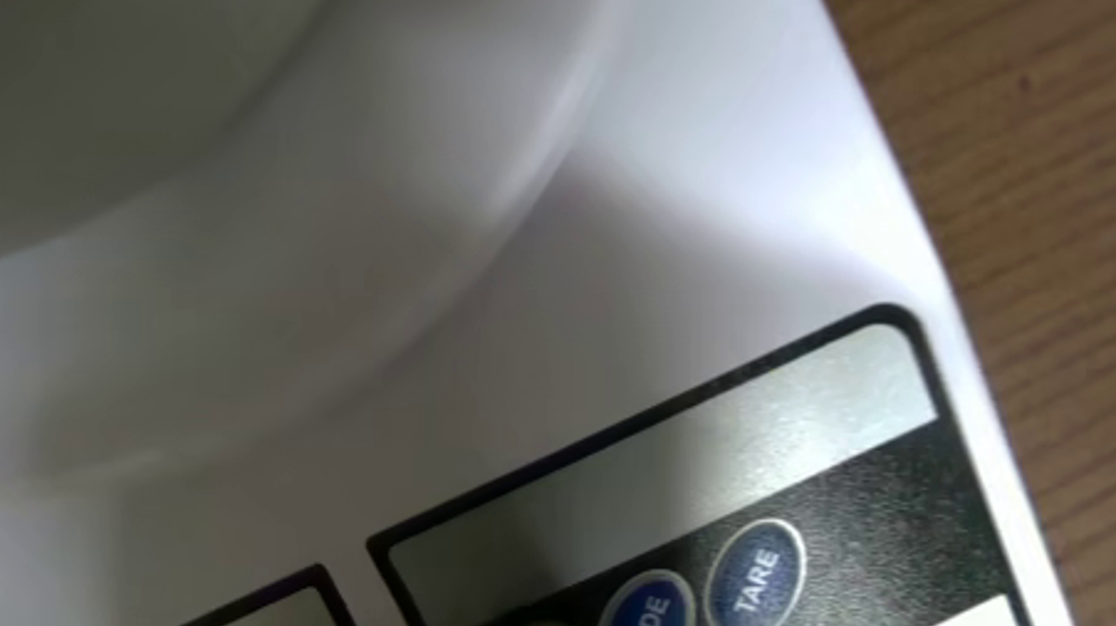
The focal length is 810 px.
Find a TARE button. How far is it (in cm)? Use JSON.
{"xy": [760, 567], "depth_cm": 9.6}
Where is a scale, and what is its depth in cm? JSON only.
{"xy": [139, 570], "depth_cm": 9.3}
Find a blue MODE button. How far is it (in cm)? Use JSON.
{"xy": [649, 614], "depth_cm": 9.6}
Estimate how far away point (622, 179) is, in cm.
9.0
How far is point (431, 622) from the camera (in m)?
0.095
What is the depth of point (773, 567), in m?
0.096
